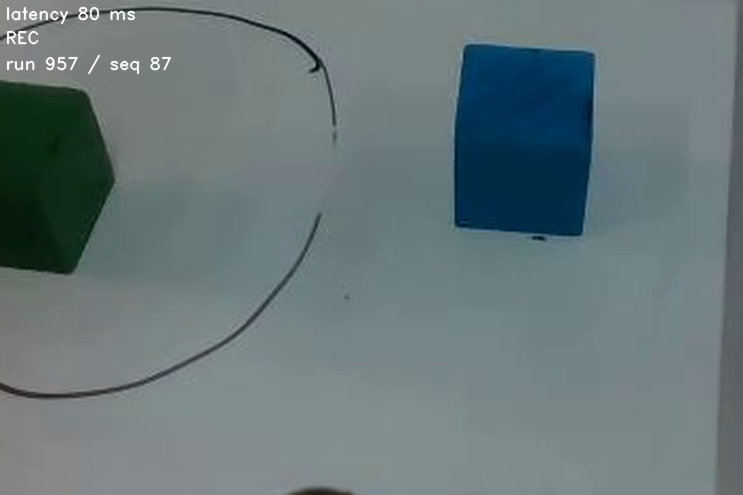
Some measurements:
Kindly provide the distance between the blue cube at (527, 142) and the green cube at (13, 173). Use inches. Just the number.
7.0
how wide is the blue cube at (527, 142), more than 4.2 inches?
no
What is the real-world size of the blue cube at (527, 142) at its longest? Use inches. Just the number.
2.7
